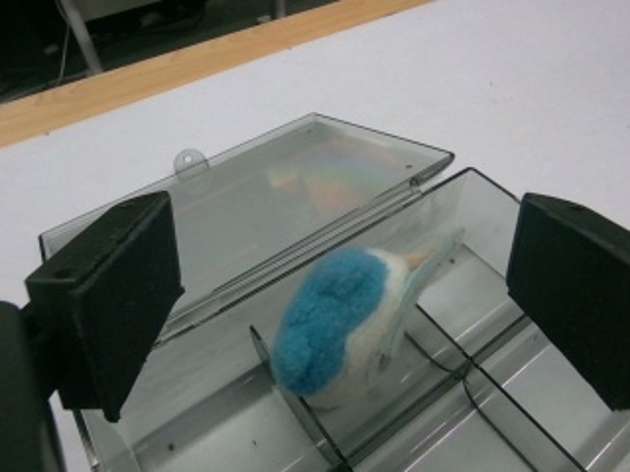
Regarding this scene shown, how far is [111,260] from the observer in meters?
0.08

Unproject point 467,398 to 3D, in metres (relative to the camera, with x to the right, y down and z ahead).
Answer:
(0.060, 0.064, 0.169)

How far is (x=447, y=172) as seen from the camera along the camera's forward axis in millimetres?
263

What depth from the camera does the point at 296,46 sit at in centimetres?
37.4

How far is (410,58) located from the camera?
0.35 meters

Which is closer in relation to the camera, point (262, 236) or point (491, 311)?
point (491, 311)

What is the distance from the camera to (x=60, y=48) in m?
1.60

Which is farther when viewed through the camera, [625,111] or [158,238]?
[625,111]

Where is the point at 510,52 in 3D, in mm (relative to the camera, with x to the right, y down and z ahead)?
(165, -155, 357)

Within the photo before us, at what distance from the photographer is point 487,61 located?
34.9 cm

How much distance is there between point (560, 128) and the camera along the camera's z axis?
11.36 inches

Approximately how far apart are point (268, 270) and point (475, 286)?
0.347 feet

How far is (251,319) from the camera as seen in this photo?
0.546 ft

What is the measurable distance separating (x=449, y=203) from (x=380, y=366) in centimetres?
9.0

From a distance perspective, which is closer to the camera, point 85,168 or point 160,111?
point 85,168

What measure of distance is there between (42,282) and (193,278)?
14.0 cm

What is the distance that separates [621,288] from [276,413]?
132 millimetres

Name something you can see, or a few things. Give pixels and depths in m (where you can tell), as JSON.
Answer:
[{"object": "clear box", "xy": [487, 392]}, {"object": "blue-and-white toy", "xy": [349, 325], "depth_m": 0.142}]
